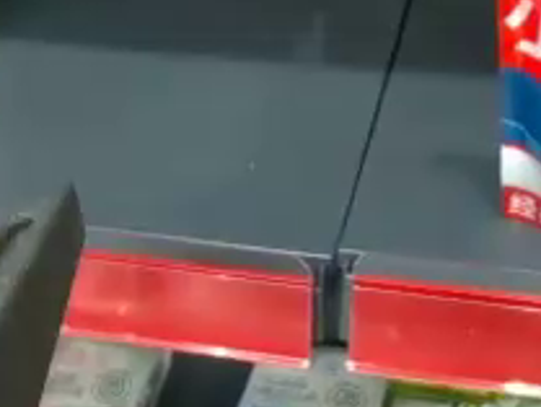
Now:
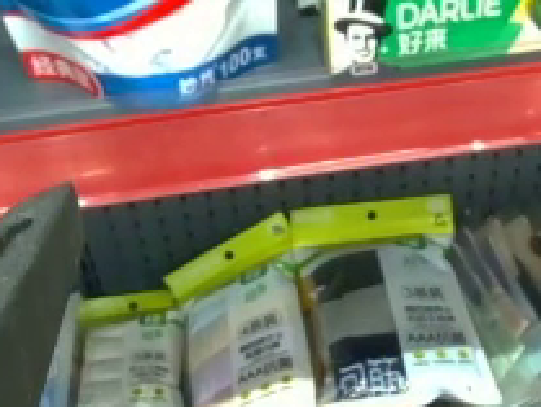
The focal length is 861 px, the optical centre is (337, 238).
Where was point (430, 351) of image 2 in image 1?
out of view
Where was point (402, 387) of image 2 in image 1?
out of view
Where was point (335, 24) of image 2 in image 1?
out of view
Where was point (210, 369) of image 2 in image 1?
out of view
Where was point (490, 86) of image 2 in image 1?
out of view
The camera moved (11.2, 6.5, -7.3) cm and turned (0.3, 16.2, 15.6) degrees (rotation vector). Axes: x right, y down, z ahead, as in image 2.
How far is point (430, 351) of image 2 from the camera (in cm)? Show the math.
In image 1: out of view, so can't triangulate
Depth: about 68.3 cm
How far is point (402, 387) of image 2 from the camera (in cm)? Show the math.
In image 1: out of view, so can't triangulate
Depth: about 66.0 cm
